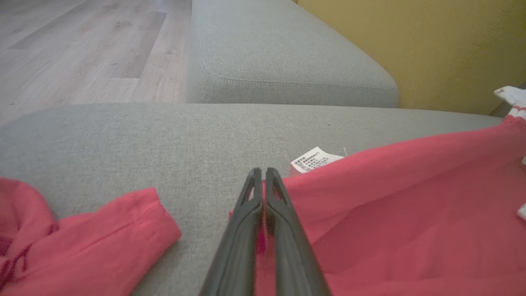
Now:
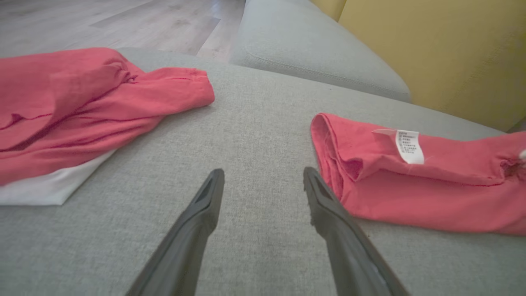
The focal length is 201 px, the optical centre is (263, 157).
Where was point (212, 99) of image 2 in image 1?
[176, 237]
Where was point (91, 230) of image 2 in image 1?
out of view
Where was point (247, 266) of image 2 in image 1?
out of view
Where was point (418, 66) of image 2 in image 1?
[400, 54]
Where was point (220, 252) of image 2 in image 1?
out of view
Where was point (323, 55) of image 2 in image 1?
[300, 59]
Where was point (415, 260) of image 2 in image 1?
out of view
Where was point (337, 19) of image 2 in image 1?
[297, 0]
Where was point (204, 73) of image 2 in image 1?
[154, 194]
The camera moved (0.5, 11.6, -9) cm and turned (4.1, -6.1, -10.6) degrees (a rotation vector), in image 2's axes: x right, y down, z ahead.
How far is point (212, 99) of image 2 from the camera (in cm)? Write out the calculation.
In image 1: (176, 237)
Lens distortion: small
Without the rotation = (176, 237) rotated by (-4.1, 6.1, 10.6) degrees = (184, 235)
Shift in y = 235 - 99 = 136 px
Pixels from centre = 235 - 157 = 78 px
Depth = (focal length * move down - pixels from centre * move ahead) / shift = (201 * 11.6 - 78 * (-9)) / 136 = (2331.6 - (-702)) / 136 = 3033.6 / 136 = 22.3 cm
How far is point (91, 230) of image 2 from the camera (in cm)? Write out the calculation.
In image 1: out of view, so can't triangulate
Estimated depth ≈ 12.3 cm
